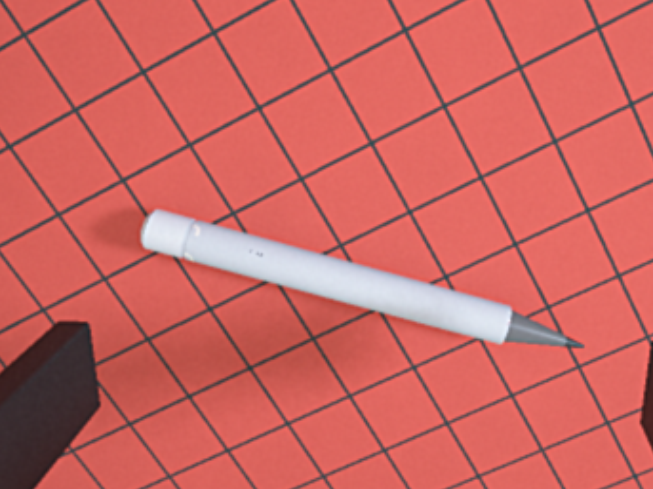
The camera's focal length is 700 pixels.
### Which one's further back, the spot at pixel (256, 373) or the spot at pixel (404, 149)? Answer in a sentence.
It would be the spot at pixel (256, 373).

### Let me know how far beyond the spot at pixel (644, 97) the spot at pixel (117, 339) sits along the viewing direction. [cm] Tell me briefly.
Approximately 3.8 cm.

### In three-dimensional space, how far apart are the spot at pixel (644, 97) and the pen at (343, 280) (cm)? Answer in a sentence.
They're about 6.8 cm apart.

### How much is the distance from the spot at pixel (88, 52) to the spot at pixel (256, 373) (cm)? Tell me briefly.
Roughly 7.5 cm in a straight line.

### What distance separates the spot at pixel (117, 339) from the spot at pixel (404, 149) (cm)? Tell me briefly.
Best guess: 7.6 cm.

